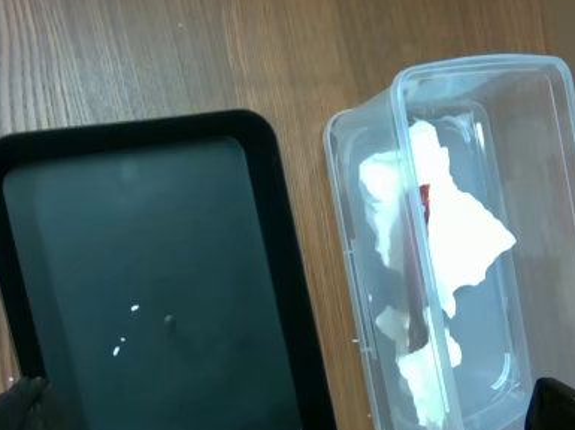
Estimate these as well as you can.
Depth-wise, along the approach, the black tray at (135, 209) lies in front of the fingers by 24.0 centimetres.
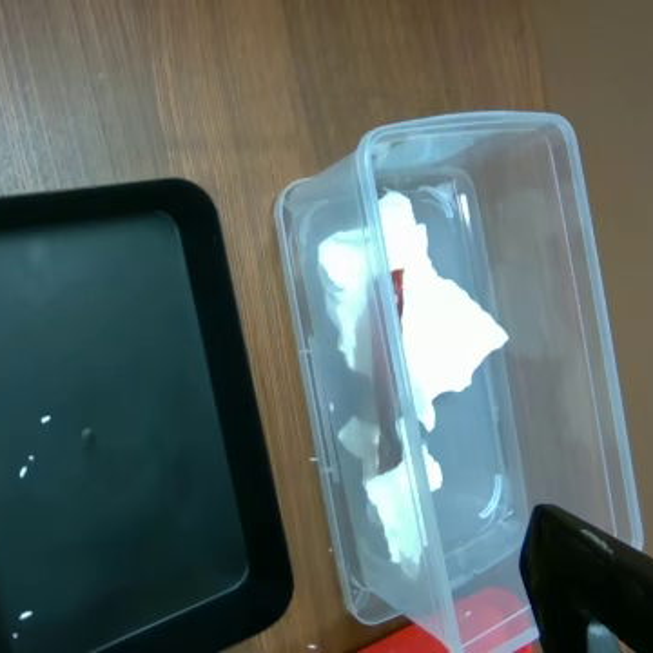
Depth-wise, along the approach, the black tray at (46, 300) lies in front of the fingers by 24.0 centimetres.
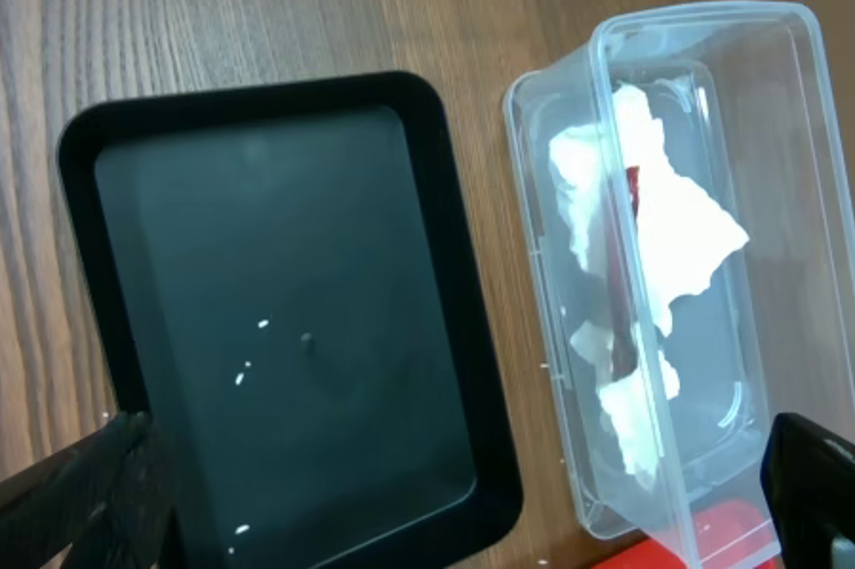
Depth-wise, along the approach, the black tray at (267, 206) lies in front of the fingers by 23.9 centimetres.
